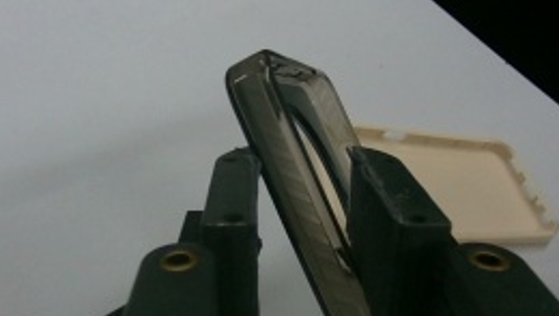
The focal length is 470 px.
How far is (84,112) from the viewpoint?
0.24 m

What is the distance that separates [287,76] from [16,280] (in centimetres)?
14.2

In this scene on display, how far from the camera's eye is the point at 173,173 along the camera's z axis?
0.794 ft

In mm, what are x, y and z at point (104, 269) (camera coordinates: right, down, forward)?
(-75, 48, 198)

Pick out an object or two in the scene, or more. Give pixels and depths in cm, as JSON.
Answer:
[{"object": "beige phone case", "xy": [467, 181], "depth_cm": 31.7}]

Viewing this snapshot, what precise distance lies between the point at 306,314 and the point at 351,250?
13.1 cm

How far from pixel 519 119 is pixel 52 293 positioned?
37.1 centimetres

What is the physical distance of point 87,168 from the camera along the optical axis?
225 millimetres

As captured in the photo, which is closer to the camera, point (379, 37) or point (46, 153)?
point (46, 153)

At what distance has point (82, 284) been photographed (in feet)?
0.63

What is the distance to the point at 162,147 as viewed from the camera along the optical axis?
9.83 inches

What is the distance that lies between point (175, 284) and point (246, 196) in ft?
0.08

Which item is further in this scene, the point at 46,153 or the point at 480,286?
the point at 46,153

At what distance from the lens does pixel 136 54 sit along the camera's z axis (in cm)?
28.5

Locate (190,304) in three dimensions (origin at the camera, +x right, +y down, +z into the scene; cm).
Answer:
(-1.2, 2.0, 6.2)

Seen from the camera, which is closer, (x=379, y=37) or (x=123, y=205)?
(x=123, y=205)

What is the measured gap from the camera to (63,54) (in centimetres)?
26.4

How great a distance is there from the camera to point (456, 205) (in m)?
0.30
